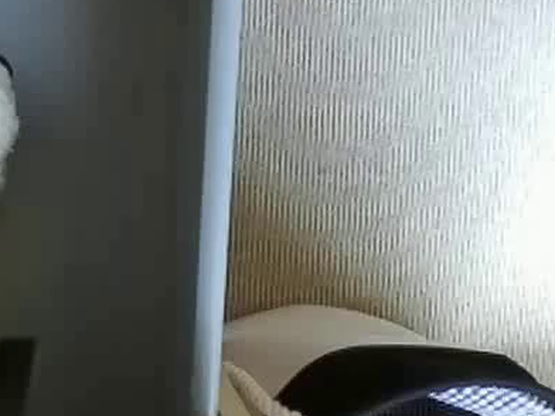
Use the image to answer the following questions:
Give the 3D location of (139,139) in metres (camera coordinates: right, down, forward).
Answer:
(-0.078, -0.039, 0.585)

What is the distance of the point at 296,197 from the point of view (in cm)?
122.5

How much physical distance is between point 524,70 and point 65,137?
31.12 inches

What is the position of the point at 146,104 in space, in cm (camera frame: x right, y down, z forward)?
(-7.4, -5.8, 58.4)

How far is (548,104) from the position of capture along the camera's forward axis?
1261mm

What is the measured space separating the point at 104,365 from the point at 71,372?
1.9 cm

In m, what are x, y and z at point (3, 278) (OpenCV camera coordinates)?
(-0.156, 0.040, 0.576)

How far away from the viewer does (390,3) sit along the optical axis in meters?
1.215

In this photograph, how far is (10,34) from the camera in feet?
1.850

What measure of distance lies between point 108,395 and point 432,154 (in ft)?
2.388

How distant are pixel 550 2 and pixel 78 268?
2.704 feet

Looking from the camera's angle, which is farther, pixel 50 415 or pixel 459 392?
pixel 459 392

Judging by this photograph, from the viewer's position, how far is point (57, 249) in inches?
22.86

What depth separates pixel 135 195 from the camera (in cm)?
58.6

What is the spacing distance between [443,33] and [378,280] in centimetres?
29.2

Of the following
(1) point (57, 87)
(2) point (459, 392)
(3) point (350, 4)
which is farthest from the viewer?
(3) point (350, 4)

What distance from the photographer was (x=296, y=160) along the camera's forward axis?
1219mm

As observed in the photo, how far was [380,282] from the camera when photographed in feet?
4.125

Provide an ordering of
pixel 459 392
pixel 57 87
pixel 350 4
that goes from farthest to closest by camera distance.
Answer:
pixel 350 4 > pixel 459 392 > pixel 57 87

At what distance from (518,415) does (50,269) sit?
17.03 inches

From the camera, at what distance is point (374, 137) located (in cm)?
123.2

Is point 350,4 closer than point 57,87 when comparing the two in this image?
No
